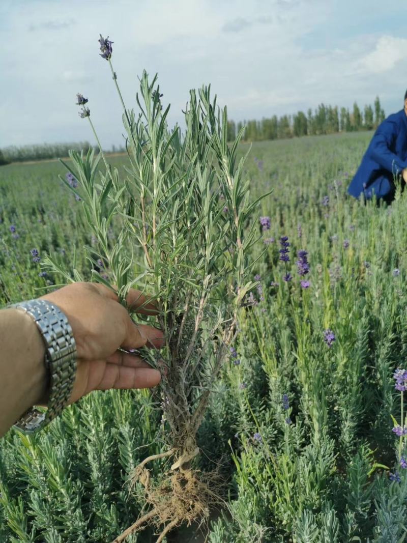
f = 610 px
Input: Give the depth of the wristwatch at 52,361 relative to the camera. No need to be exact. Don't use digits.
Output: Thirteen inches
Input: Find the distance between the point at 229,306 and the point at 93,330. No need to be exact. Don't use digits.
Output: Four inches
Input: Find the depth of the point at 58,315. No need to be exact. Don't use digits.
Output: Fourteen inches
Input: I need the actual distance from the wristwatch at 52,361 to the point at 172,396, not the on-screen one. No need to be exact. Don't use digits.
Output: Four inches
Input: Depth reading at the point at 229,306? No need to be exact. Don't use digits.
Output: Seventeen inches
Input: Along the viewing direction, how far away is the point at 172,396? No need to be exact. Don't use digits.
Output: Sixteen inches
